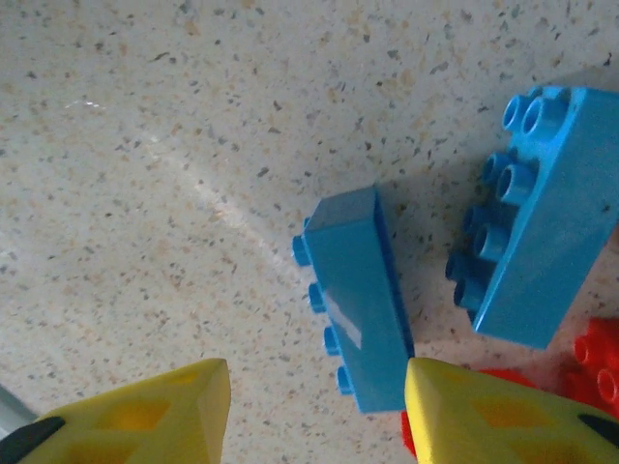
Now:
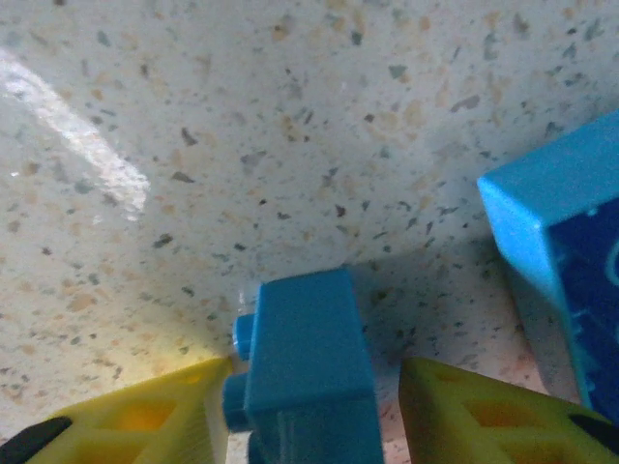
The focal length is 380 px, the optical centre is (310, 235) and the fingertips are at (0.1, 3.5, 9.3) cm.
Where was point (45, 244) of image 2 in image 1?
[201, 176]
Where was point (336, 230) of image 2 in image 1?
[366, 159]
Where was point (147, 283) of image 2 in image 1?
[253, 201]
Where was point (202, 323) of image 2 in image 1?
[286, 230]
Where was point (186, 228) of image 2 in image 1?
[276, 163]
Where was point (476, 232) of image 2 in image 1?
[464, 156]
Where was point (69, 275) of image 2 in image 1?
[211, 196]
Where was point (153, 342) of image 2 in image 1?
[255, 245]
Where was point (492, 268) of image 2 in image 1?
[482, 183]
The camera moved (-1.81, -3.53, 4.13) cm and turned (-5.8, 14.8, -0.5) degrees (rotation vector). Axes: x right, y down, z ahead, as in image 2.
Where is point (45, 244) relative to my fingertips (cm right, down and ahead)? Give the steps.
Match in image 1: (201, 176)
Lens distortion: small
With the camera's turn undone = (201, 176) rotated by (5.8, -14.8, 0.5) degrees = (80, 124)
Shift in y = 124 - 244 = -120 px
Pixels from centre = 124 - 235 = -111 px
Depth = (focal length * move down - pixels from centre * move ahead) / shift = (380 * (-3.53) - (-111) * 4.13) / (-120) = (-1341.4 - (-458.43)) / (-120) = -882.97 / (-120) = 7.4 cm
Right of the camera = (x - centre x) * depth / focal length = (45 - 310) * 7.4 / 380 = -5.2 cm
Down from the camera = (y - centre y) * depth / focal length = (244 - 235) * 7.4 / 380 = 0.2 cm
Offset = (right, down, depth) - fingertips = (-5.2, 0.2, 7.4) - (0.1, 3.5, 9.3) = (-5.3, -3.3, -1.9) cm
Between the fingers? no
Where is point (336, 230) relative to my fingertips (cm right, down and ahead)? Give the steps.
Match in image 1: (366, 159)
Lens distortion: small
With the camera's turn undone = (366, 159) rotated by (5.8, -14.8, 0.5) degrees = (268, 118)
Shift in y = 118 - 230 = -112 px
Pixels from centre = 118 - 235 = -117 px
Depth = (focal length * move down - pixels from centre * move ahead) / shift = (380 * (-3.53) - (-117) * 4.13) / (-112) = (-1341.4 - (-483.21)) / (-112) = -858.19 / (-112) = 7.7 cm
Right of the camera = (x - centre x) * depth / focal length = (336 - 310) * 7.7 / 380 = 0.5 cm
Down from the camera = (y - centre y) * depth / focal length = (230 - 235) * 7.7 / 380 = -0.1 cm
Offset = (right, down, depth) - fingertips = (0.5, -0.1, 7.7) - (0.1, 3.5, 9.3) = (0.4, -3.6, -1.6) cm
Between the fingers? no
